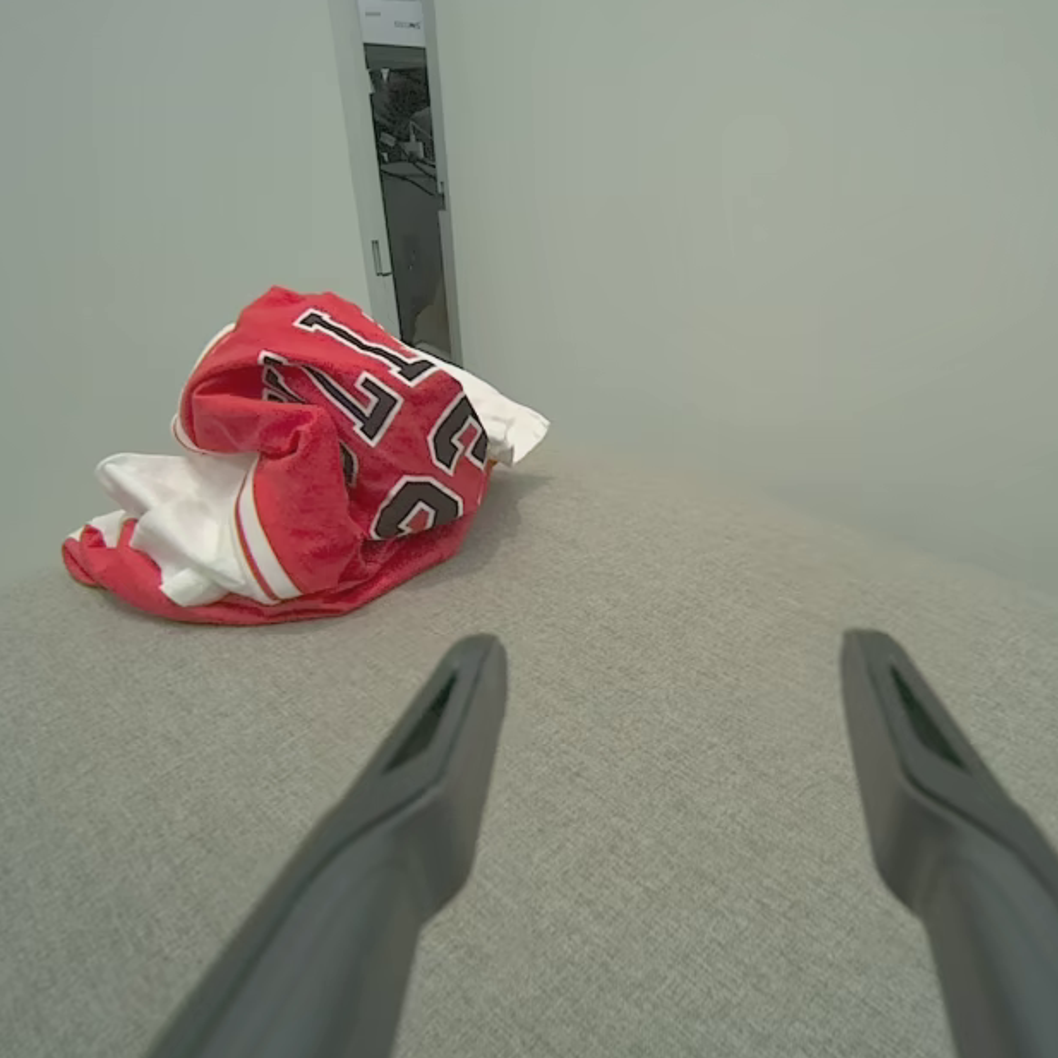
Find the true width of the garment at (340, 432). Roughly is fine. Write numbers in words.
one hundred twenty-nine millimetres
